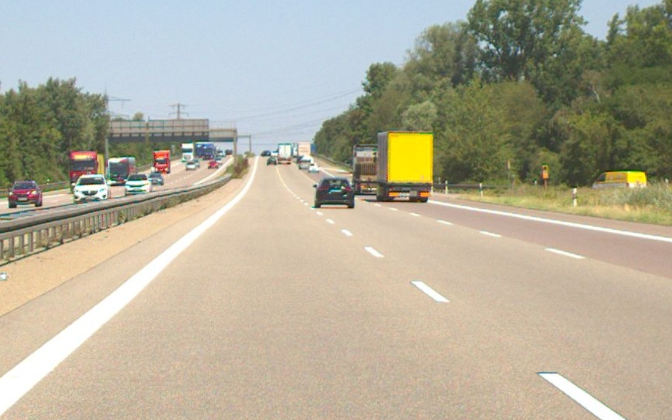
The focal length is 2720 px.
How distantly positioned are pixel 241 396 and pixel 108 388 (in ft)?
3.99

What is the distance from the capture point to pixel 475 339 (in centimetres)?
2556

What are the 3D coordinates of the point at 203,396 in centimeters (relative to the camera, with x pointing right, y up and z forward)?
(-91, -127, 1864)

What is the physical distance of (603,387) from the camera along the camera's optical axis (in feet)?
65.6

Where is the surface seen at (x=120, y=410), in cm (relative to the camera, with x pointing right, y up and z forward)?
(-139, -129, 1755)

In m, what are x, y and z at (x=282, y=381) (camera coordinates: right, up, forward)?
(-0.40, -1.27, 20.18)

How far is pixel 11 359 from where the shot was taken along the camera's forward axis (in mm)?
22129

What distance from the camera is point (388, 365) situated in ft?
71.3

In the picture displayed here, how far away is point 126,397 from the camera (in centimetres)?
1858

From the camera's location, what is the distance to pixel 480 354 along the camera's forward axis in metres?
23.4

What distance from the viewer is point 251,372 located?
21.0 m

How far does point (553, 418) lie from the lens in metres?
17.4

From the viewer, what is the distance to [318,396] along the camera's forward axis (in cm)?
1881
